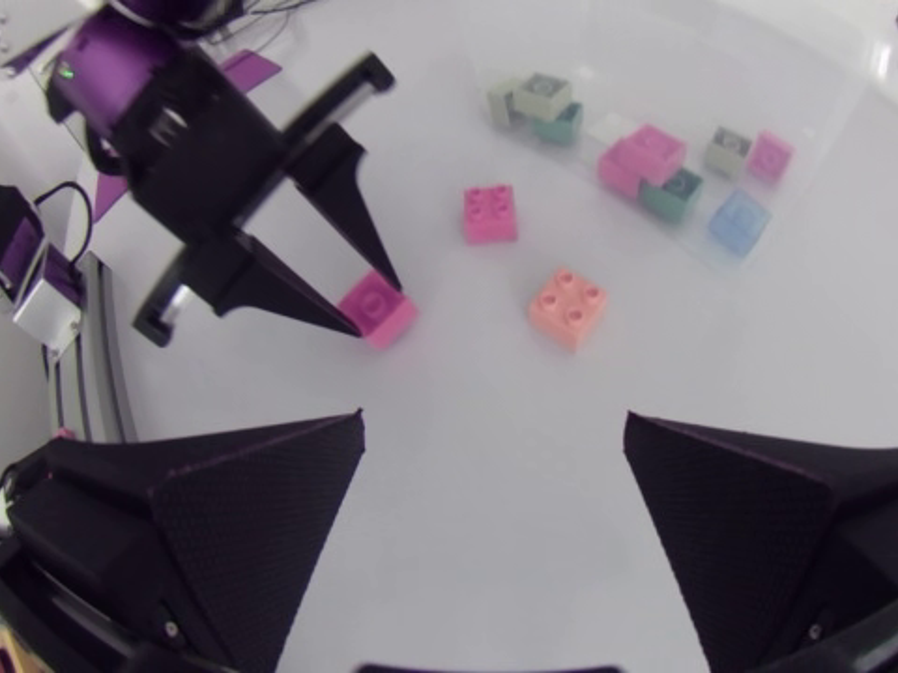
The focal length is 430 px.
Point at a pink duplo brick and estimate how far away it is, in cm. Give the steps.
Location: (376, 307)
Edge pixels: (354, 286), (402, 334)
Size in the image = √((402 − 354)² + (334 − 286)²) = 68 px
Real size ≈ 3.7 cm
Distance from the camera = focal length × real size / size in the image = 430 × 3.7 / 68 = 23.4 cm
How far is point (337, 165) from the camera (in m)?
0.16
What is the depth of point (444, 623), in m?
0.16
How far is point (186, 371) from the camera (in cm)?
24.3
